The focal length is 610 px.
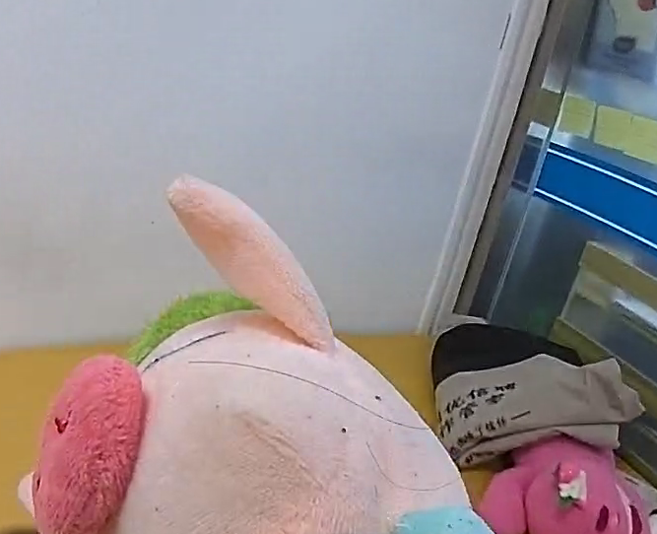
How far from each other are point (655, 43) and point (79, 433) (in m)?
1.125

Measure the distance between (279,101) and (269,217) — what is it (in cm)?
18.7

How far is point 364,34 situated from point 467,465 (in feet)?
2.201

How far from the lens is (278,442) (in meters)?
0.099

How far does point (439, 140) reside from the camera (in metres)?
1.065

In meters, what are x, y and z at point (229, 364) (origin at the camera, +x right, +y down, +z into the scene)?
(-0.019, 0.018, 0.112)

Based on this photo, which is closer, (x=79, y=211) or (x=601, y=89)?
(x=79, y=211)

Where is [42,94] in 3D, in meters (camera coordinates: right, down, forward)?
(-0.371, -0.253, 0.726)

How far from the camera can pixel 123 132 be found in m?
0.802

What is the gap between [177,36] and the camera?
31.03 inches

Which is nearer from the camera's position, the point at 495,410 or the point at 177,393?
the point at 177,393

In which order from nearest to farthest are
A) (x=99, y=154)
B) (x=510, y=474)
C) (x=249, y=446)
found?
(x=249, y=446), (x=510, y=474), (x=99, y=154)

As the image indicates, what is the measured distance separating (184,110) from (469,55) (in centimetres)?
50.5

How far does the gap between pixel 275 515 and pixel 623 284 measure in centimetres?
102.3

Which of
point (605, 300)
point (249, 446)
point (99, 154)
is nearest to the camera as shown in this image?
point (249, 446)

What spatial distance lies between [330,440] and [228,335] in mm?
31

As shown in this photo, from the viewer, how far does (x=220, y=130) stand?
2.859 feet

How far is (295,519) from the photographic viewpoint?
0.092 meters

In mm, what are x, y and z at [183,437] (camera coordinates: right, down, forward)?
(-26, 29, 102)

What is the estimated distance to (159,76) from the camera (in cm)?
79.8

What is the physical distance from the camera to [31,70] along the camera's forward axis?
705 mm

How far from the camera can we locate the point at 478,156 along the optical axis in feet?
3.658
